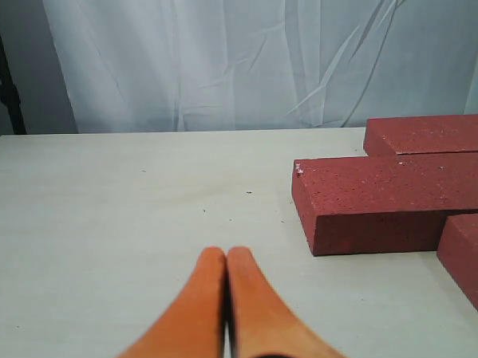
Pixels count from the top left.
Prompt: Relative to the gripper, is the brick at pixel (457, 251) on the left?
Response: no

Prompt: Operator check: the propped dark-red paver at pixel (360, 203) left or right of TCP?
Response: right

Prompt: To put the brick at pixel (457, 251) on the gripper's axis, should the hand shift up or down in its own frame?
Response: down

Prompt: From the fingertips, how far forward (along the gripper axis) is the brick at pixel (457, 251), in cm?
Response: 21.4 cm

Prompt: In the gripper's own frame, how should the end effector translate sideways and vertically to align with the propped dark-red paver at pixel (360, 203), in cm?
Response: right 13.6 cm / down 9.4 cm

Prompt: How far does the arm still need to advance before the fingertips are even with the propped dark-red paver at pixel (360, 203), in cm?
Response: 25.7 cm

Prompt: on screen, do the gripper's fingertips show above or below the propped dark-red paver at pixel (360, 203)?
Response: below

